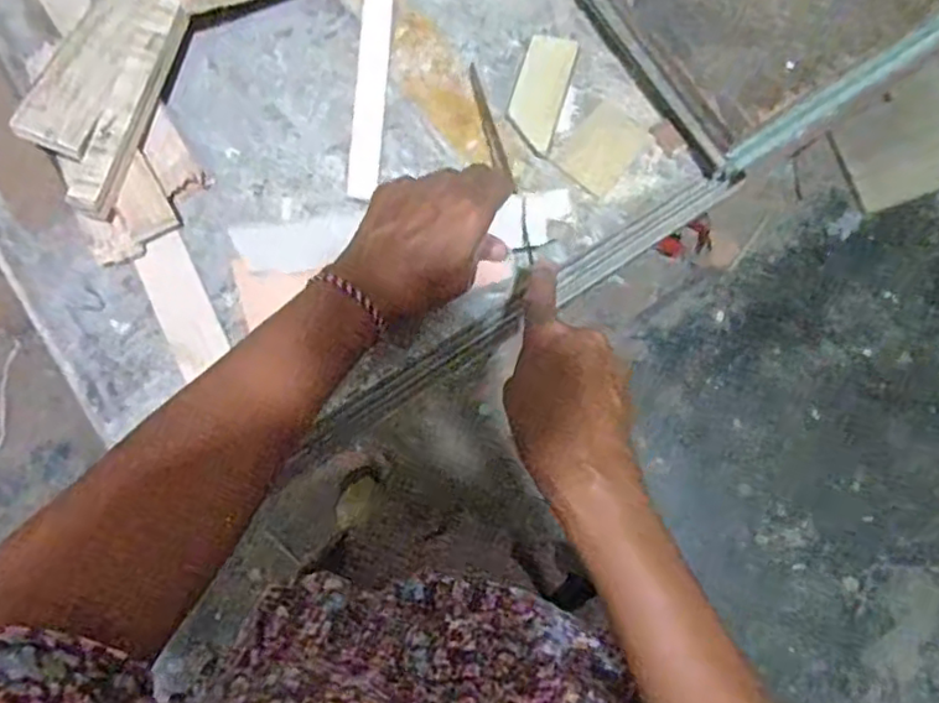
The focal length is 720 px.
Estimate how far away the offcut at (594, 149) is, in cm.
49.8
